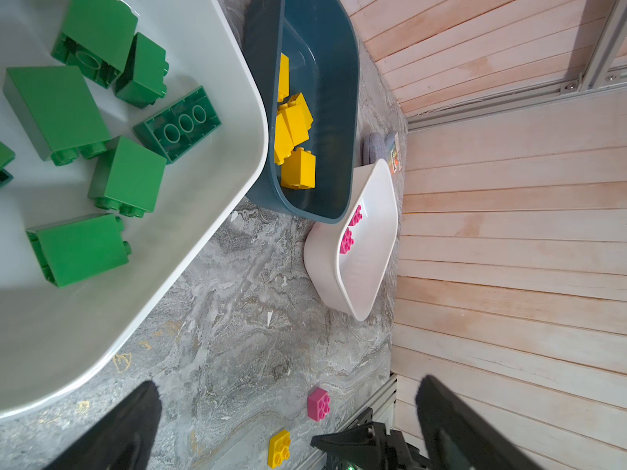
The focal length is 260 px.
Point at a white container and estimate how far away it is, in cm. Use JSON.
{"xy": [332, 278], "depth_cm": 34.9}
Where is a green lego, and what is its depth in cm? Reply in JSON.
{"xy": [48, 95], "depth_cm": 14.0}
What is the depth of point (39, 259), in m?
0.16
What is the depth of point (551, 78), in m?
0.61
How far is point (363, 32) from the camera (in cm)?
53.7
